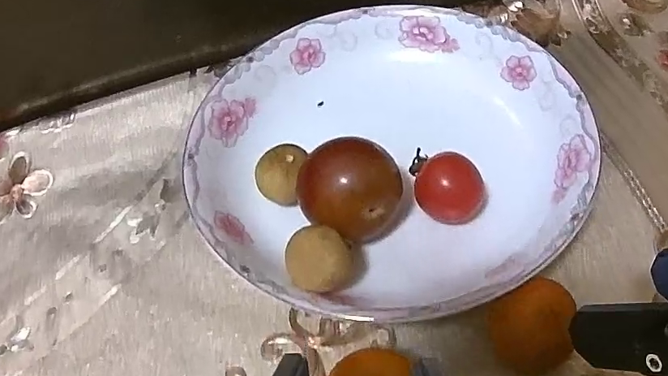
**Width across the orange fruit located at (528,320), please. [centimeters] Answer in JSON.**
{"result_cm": 3.4}

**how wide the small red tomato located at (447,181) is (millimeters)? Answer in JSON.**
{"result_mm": 29}

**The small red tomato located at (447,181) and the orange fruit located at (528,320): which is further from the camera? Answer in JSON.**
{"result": "small red tomato"}

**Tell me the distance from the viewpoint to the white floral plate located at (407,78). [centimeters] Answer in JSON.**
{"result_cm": 30.9}

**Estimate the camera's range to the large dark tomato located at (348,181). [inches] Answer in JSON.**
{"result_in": 9.1}

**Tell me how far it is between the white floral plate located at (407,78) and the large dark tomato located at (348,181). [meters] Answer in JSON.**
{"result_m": 0.103}

